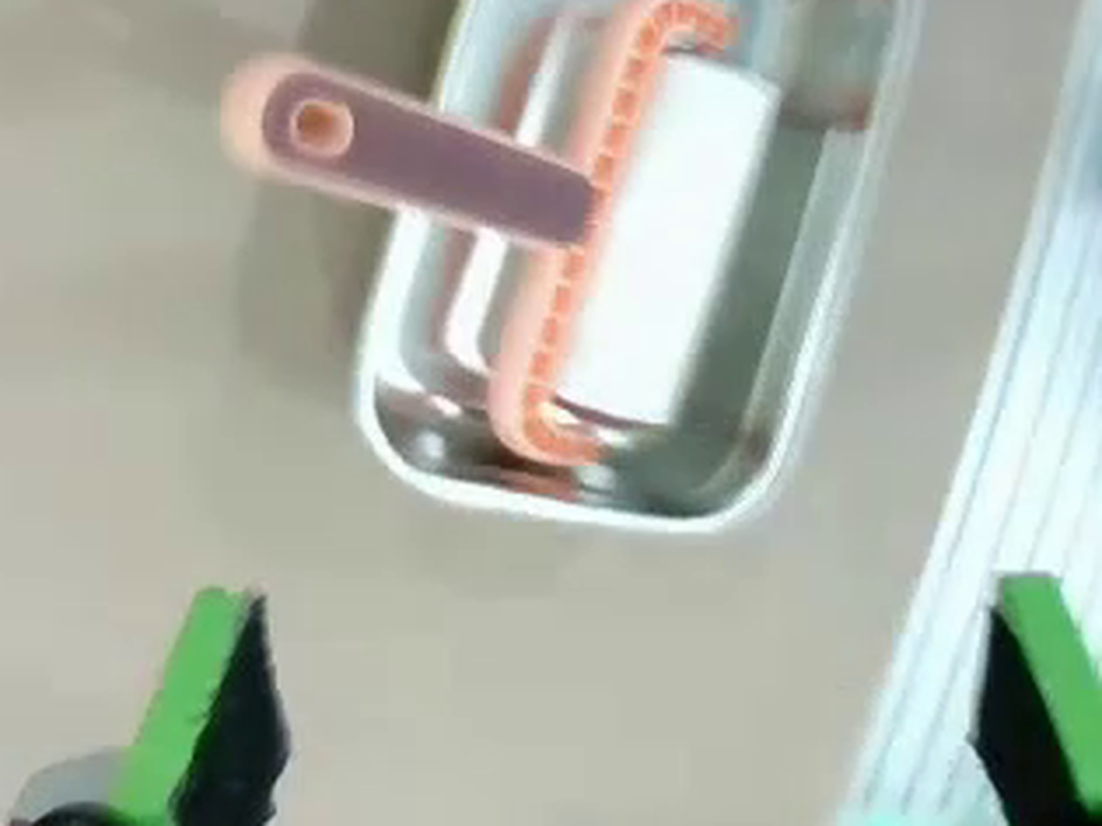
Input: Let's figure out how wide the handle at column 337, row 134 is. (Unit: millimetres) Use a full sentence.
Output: In reality, the handle at column 337, row 134 is 23 millimetres wide.
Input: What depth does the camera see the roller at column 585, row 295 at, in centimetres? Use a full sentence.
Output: In camera coordinates, the roller at column 585, row 295 has a depth of 34.3 centimetres.
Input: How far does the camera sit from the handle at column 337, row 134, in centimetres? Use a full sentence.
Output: The distance from the camera to the handle at column 337, row 134 is 26.0 centimetres.
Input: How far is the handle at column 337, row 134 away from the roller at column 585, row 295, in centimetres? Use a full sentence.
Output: The actual distance between the handle at column 337, row 134 and the roller at column 585, row 295 is close to 10.3 centimetres.
